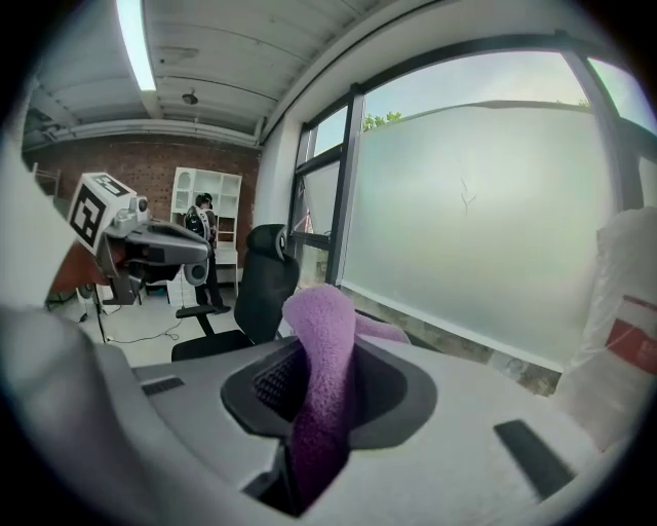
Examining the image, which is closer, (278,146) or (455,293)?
(455,293)

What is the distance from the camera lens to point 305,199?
73.85 inches

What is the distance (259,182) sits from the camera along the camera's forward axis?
2262 mm

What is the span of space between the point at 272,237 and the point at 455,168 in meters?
0.984

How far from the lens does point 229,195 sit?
80.19 inches

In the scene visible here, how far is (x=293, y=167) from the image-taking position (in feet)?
5.758

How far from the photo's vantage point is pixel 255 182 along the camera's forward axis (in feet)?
7.964

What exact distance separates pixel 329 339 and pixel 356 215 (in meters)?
1.182

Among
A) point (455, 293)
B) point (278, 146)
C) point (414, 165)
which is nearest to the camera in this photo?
point (455, 293)

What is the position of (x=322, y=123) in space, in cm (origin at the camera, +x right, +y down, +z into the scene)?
(-9.7, -167.3, 156.9)

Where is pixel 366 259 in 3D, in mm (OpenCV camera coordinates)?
(264, 9, 1105)

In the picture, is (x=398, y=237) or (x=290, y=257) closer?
(x=290, y=257)

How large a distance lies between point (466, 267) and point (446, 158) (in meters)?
0.587

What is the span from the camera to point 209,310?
0.742 metres

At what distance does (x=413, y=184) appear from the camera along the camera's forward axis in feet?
2.646

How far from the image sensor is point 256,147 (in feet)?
7.233

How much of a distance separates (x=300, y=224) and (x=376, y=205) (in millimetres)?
1136

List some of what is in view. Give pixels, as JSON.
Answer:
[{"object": "cloth", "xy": [322, 380]}, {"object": "person", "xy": [202, 237]}]
